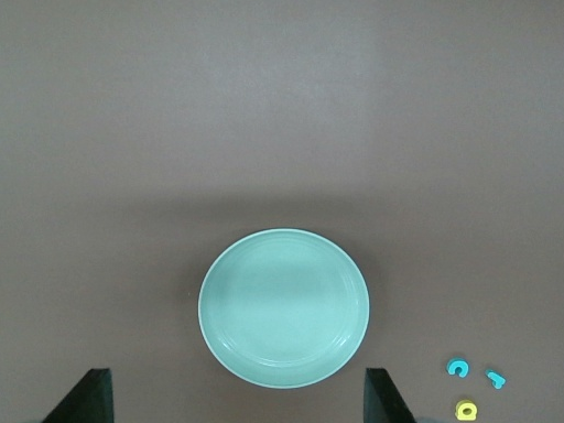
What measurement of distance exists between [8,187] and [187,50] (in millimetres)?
262

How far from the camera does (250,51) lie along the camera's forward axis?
0.465 meters

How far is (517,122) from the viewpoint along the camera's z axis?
1.604 ft

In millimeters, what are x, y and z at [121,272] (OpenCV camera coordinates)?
(-193, 74, 506)

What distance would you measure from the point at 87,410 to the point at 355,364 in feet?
1.497

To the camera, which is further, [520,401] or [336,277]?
[520,401]

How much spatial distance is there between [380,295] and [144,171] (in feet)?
1.037

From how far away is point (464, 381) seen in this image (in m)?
0.546

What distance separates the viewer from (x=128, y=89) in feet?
1.533

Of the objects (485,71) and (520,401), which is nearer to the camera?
(485,71)

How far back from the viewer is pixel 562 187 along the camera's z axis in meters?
0.504

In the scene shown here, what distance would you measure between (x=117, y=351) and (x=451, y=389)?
42.6 centimetres

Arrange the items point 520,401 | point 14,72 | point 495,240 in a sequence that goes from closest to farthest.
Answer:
point 14,72 < point 495,240 < point 520,401

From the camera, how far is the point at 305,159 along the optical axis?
48.9cm

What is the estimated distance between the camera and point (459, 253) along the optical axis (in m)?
0.515

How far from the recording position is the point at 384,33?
0.467 metres

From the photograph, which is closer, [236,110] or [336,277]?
[236,110]

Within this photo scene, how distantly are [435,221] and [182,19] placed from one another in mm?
365

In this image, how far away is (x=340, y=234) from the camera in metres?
0.506

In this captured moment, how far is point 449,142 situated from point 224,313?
32.9cm

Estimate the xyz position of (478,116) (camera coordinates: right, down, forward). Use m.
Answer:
(0.220, -0.107, 0.486)

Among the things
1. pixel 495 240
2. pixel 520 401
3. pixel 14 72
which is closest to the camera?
pixel 14 72

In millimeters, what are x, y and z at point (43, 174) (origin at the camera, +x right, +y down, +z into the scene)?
(-275, -43, 481)
